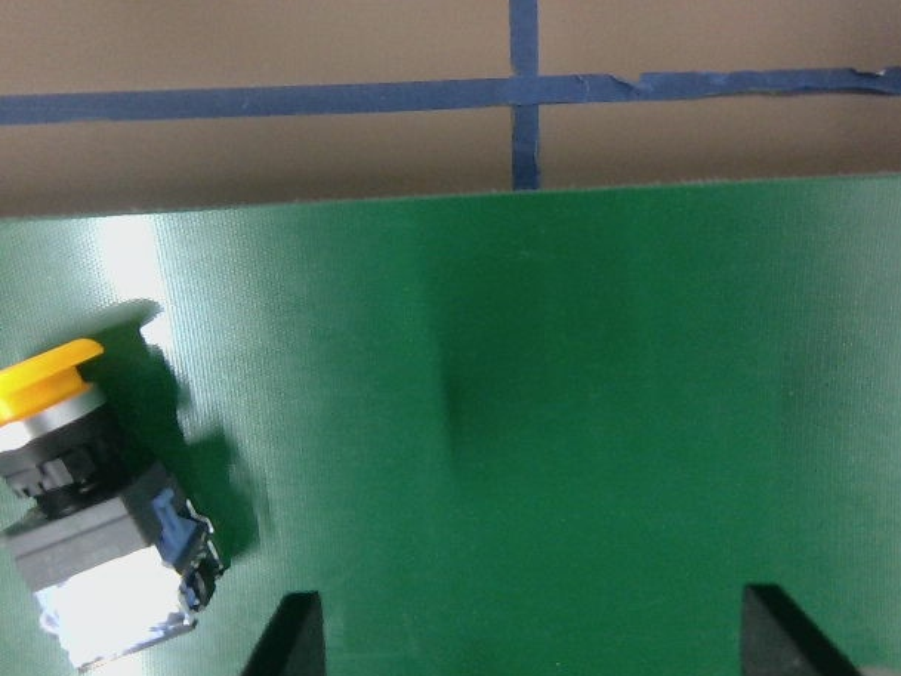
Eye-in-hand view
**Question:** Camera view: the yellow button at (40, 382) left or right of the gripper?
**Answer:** It's left for the yellow button at (40, 382).

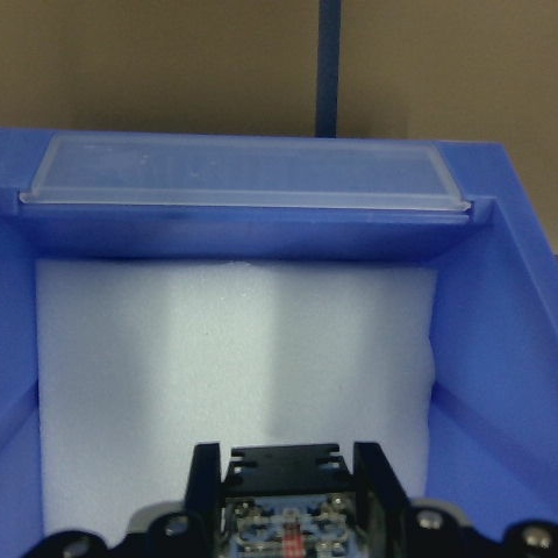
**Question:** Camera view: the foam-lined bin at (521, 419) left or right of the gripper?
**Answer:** It's right for the foam-lined bin at (521, 419).

